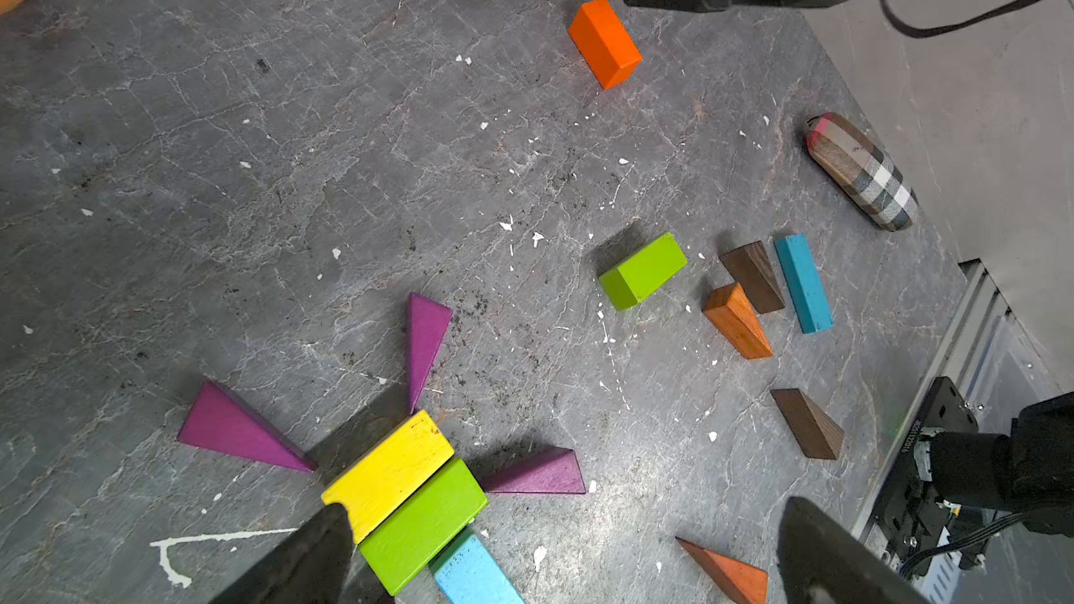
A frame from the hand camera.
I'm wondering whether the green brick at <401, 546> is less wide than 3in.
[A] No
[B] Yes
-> B
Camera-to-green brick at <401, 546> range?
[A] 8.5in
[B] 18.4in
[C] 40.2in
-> A
